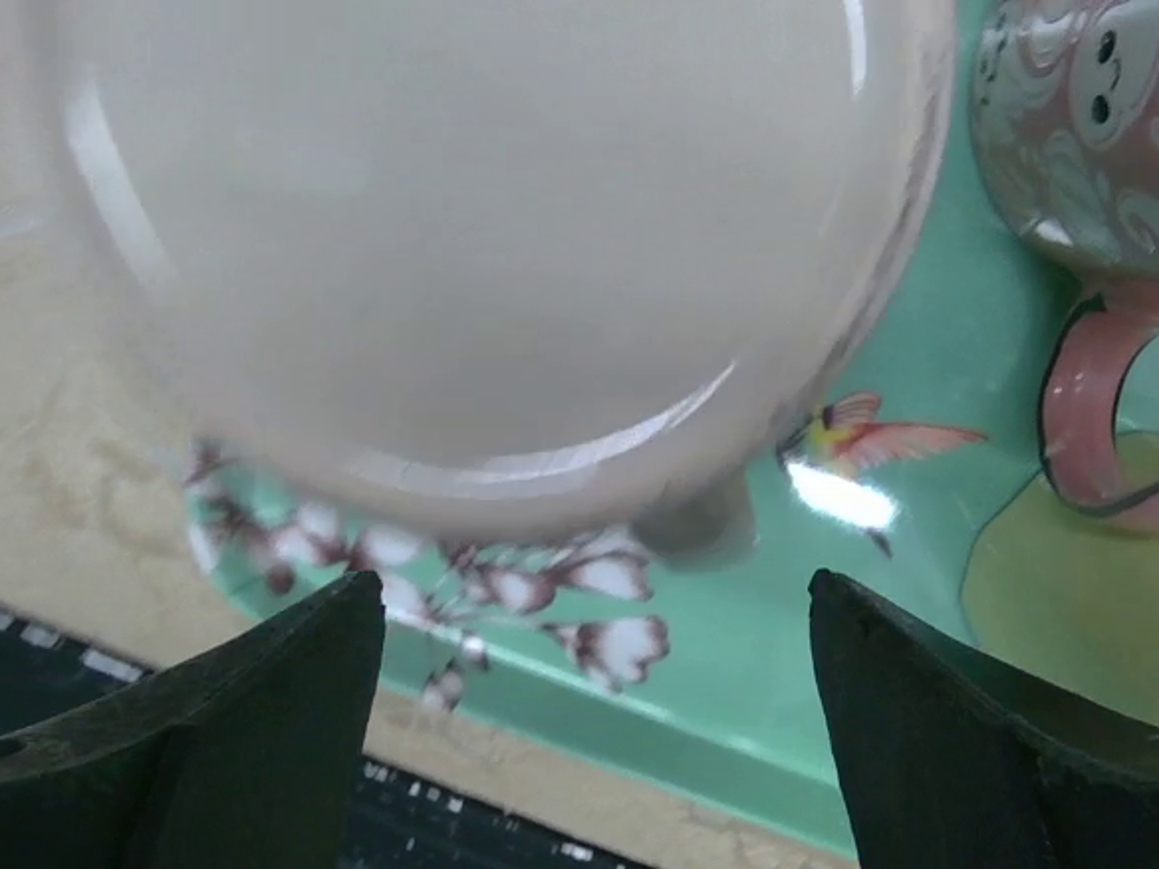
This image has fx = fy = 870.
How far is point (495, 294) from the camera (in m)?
0.210
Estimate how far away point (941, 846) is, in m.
0.098
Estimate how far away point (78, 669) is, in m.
0.266
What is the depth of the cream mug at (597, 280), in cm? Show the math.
True size ≈ 19.3 cm
Edges: (120, 280), (896, 280)
Size in pixels = 896 - 120 = 776 px
Distance = focal length · true size / size in pixels = 870 · 19.3 / 776 = 21.6 cm
